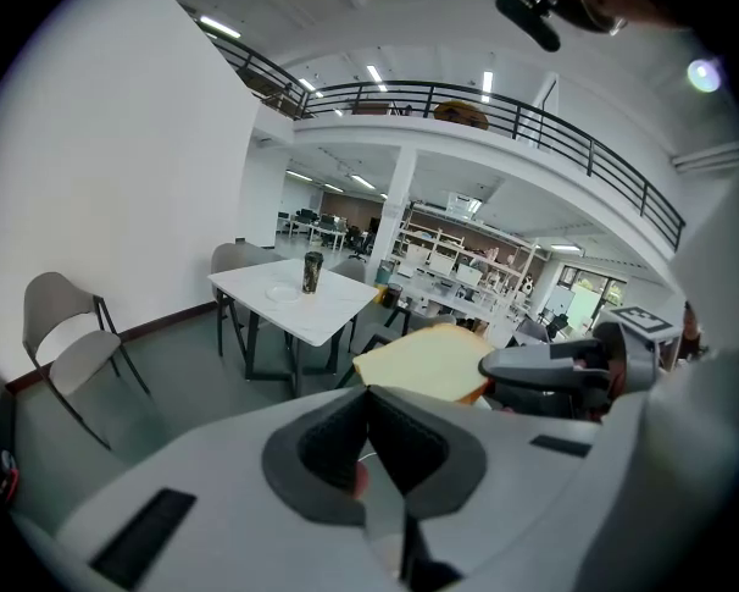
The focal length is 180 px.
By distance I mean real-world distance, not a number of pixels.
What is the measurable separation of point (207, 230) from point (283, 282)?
3.673 feet

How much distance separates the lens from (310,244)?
18.115 feet

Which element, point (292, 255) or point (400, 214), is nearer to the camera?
point (400, 214)

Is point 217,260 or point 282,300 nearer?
point 282,300

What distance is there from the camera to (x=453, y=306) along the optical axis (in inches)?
106.63

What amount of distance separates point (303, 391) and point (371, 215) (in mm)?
5303

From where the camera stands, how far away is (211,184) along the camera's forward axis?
3.525 feet

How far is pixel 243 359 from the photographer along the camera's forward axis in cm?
116.5

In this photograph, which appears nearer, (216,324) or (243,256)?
(243,256)

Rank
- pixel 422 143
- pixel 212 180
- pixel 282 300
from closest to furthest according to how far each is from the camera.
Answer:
pixel 282 300 < pixel 212 180 < pixel 422 143

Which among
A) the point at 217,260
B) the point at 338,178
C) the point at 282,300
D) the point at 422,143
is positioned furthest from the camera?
the point at 338,178

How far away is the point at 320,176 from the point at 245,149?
4281mm

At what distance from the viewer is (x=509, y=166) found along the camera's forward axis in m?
1.763

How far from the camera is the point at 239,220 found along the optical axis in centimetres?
375.9

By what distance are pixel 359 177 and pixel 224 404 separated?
17.198 ft

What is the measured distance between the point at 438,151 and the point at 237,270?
280.6cm

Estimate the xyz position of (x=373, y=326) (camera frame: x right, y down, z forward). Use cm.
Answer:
(3.2, 22.4, 133.4)

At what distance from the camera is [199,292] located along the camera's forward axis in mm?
1339

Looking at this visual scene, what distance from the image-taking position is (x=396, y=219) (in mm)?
2559

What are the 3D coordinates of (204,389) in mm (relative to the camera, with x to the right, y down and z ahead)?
(-1019, 588, 827)

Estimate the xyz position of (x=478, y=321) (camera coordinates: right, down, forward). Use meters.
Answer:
(1.845, 0.434, 2.848)

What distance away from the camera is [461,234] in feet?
16.620

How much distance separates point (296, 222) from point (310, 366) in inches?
201.06
